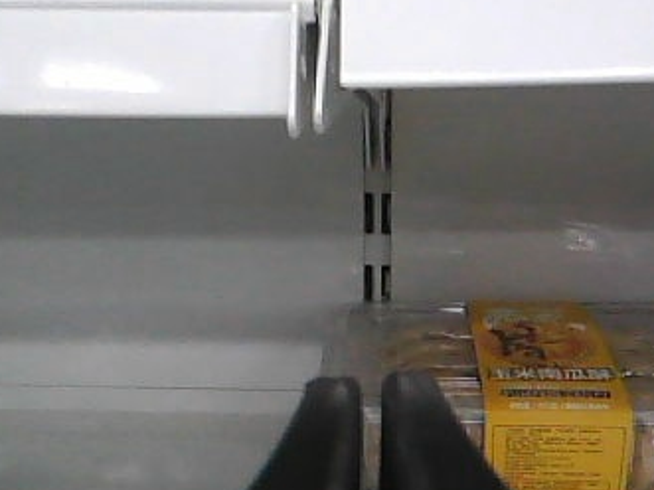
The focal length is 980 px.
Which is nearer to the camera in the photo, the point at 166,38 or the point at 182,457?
the point at 166,38

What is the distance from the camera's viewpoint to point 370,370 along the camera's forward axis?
0.537 meters

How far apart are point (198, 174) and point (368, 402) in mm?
542

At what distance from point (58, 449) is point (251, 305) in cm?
15.4

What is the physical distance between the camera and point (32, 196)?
25.84 inches

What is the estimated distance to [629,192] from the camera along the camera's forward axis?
0.609 m

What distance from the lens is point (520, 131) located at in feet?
1.991

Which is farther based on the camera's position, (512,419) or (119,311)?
(119,311)

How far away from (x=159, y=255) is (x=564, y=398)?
0.296 metres

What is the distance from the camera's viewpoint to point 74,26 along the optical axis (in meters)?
0.263

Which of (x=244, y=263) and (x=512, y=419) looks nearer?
(x=512, y=419)

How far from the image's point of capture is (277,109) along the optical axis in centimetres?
25.7

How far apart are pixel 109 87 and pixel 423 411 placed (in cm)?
18.2

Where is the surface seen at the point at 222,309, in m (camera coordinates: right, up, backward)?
(-0.070, -0.044, -0.662)

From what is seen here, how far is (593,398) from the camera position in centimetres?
48.4

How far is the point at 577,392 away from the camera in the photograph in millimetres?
490

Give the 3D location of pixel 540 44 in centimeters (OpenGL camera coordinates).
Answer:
(5.3, 5.0, -23.9)

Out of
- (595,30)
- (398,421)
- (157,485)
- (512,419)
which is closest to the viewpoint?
(398,421)

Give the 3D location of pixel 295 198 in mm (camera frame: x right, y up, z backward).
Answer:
(-20, 30, -636)

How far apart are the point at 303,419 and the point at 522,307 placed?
51.5cm

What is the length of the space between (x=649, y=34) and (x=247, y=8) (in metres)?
0.104

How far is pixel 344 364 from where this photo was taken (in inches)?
21.67

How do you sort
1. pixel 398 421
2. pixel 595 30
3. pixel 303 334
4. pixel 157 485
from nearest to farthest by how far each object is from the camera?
pixel 398 421 < pixel 595 30 < pixel 157 485 < pixel 303 334
